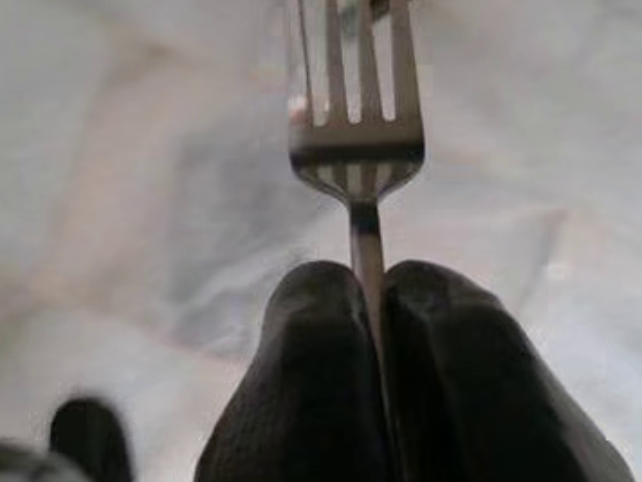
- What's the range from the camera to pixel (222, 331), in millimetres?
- Approximately 658 mm.
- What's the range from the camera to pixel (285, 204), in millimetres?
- Approximately 685 mm.
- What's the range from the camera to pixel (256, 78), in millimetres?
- Approximately 724 mm.
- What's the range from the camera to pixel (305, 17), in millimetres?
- Approximately 132 mm.
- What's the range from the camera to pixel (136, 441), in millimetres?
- Approximately 636 mm.
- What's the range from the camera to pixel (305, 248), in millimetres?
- Approximately 677 mm.
